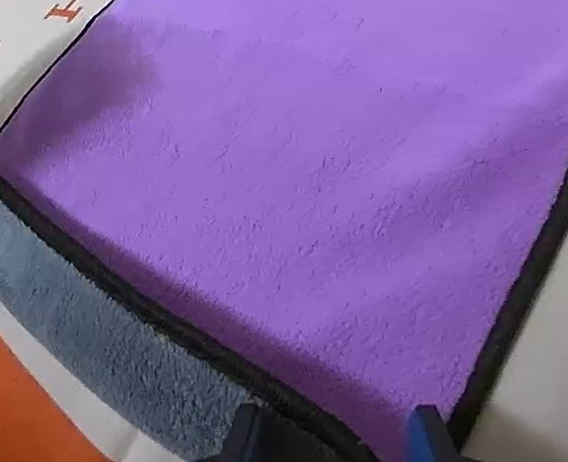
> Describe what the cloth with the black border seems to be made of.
It seems to be made of a soft, fuzzy fabric such as microfiber.
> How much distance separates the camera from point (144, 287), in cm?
~18.2 cm.
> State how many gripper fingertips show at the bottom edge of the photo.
Two fingertips.
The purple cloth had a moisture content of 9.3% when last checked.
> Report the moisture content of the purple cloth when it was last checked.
The purple cloth had a moisture content of 9.3%.
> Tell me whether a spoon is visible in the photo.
No, there is no spoon visible in the photo.
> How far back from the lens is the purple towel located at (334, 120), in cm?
~18.9 cm.
